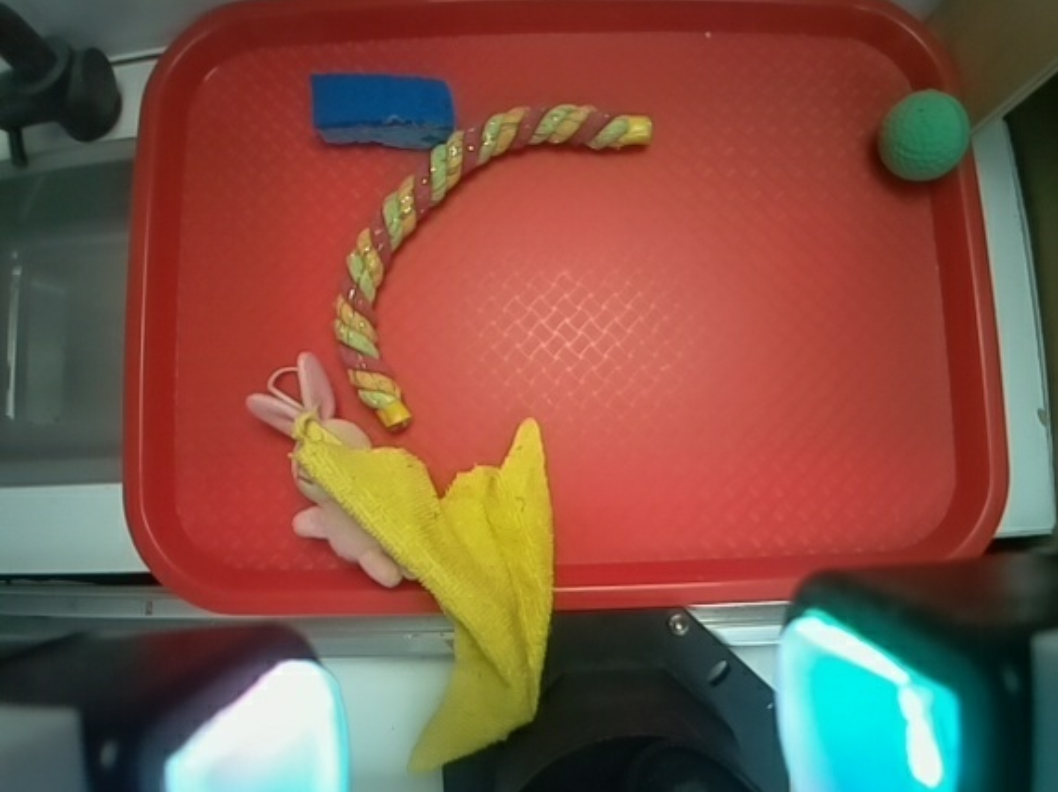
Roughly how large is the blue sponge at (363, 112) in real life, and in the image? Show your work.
True size ≈ 6.7 cm
Edge pixels: (312, 112), (453, 112)
Size in the image = 453 - 312 = 141 px
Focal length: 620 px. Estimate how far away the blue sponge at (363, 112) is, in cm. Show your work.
Distance from the camera = focal length * true size / size in the image = 620 * 6.7 / 141 = 29.5 cm
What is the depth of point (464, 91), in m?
0.29
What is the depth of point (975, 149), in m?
0.30
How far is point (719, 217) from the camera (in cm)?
29.3
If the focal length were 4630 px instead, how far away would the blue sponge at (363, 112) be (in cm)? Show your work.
Distance from the camera = focal length * true size / size in the image = 4630 * 6.7 / 141 = 220.0 cm
